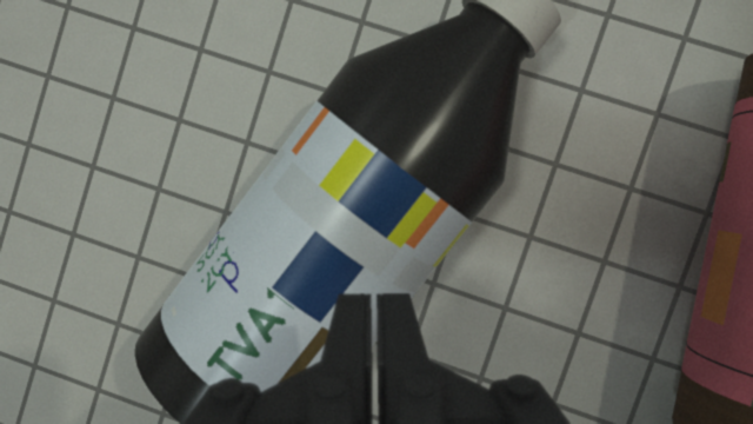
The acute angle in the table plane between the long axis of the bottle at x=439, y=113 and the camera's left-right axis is 52 deg.
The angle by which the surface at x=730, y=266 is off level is 72 deg.
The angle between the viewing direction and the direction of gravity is 6 deg.
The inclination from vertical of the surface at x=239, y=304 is 76 deg.
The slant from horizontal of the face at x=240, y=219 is 53 deg.
